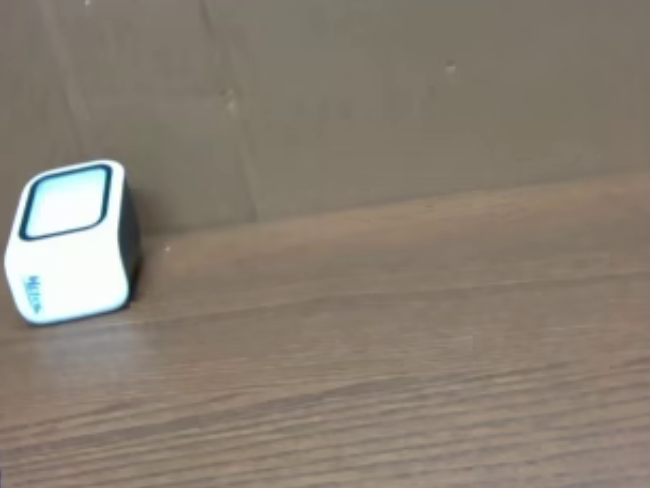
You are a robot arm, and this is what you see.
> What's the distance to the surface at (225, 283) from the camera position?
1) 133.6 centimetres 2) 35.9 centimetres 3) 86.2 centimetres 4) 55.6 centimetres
4) 55.6 centimetres
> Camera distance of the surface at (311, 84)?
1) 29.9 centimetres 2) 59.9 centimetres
2) 59.9 centimetres
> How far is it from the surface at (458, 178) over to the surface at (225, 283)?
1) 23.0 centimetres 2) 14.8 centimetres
1) 23.0 centimetres
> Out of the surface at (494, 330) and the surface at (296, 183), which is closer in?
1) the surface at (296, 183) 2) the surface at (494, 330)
2) the surface at (494, 330)
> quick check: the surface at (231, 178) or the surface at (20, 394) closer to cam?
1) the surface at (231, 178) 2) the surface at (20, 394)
2) the surface at (20, 394)
